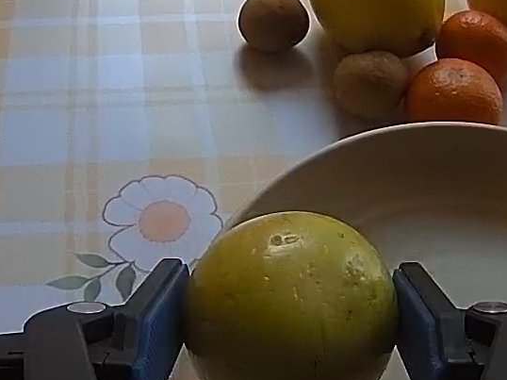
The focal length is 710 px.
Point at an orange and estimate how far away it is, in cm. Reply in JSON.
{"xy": [459, 90], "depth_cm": 25.7}
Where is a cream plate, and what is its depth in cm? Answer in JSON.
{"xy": [506, 214], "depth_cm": 24.6}
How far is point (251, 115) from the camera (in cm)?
27.1
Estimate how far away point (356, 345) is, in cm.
12.4
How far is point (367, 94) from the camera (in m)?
0.265
